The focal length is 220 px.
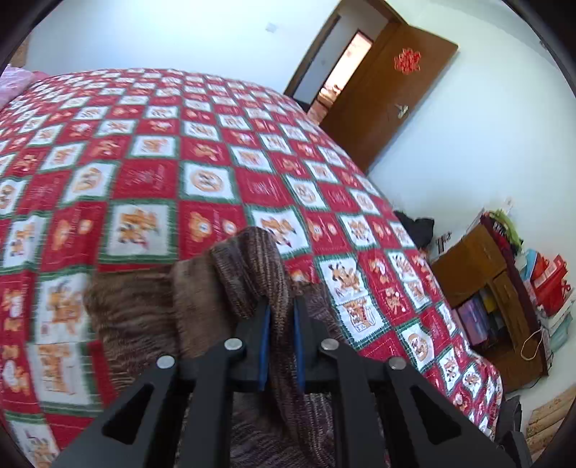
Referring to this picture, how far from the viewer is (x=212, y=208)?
285 mm

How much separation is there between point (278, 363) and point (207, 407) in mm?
59

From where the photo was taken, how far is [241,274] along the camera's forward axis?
0.440 feet

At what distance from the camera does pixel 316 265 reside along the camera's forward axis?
31.1cm

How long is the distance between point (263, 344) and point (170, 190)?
0.260 m

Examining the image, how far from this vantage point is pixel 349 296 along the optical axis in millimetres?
299

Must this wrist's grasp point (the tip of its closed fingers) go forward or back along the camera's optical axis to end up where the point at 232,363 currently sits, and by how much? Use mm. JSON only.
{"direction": "back", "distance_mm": 59}

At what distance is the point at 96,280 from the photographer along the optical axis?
15.4 cm

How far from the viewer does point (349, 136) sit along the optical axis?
7.166 ft

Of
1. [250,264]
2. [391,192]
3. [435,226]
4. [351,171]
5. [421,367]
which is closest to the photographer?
[250,264]

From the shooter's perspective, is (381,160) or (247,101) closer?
(247,101)

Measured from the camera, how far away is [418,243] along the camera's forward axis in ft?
4.751

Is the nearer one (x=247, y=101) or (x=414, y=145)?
(x=247, y=101)

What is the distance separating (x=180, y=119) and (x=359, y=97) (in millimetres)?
2360

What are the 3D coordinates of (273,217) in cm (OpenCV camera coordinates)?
(-1.3, -4.2, 32.9)

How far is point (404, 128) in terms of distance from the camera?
171.7cm

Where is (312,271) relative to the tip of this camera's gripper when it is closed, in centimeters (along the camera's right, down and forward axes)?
(4.3, 0.1, 16.9)

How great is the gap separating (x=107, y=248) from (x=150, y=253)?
0.174ft

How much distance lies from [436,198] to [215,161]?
1.957 metres

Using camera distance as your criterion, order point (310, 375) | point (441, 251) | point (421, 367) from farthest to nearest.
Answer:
1. point (441, 251)
2. point (421, 367)
3. point (310, 375)

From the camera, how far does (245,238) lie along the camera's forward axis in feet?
0.477

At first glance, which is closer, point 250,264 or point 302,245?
point 250,264

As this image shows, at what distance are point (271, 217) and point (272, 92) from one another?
903 millimetres

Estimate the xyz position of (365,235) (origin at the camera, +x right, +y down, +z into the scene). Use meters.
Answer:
(0.165, -0.020, 0.414)

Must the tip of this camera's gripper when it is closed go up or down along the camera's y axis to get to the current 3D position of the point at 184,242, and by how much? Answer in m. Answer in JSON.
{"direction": "up", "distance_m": 0.039}

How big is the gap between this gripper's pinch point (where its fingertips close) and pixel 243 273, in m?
0.030

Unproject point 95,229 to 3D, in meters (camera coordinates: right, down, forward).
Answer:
(-0.213, -0.018, 0.186)
